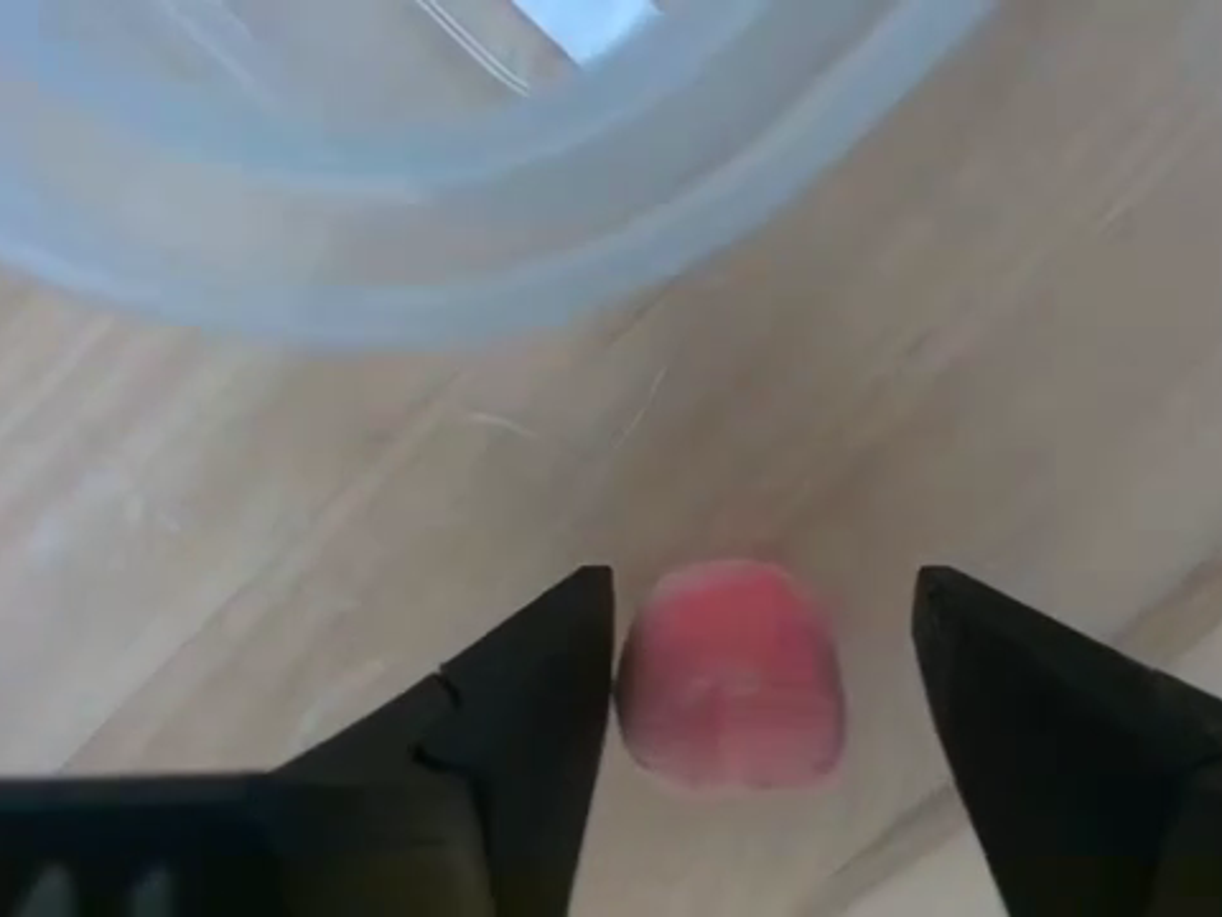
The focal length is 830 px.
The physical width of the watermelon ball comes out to 1.0 inches.
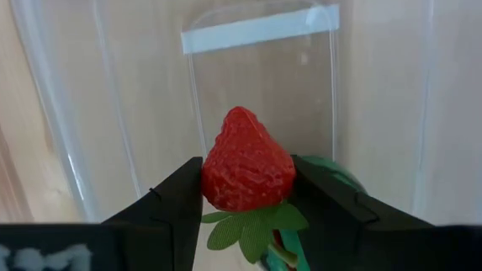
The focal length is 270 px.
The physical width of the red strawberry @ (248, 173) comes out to 1.1 inches.
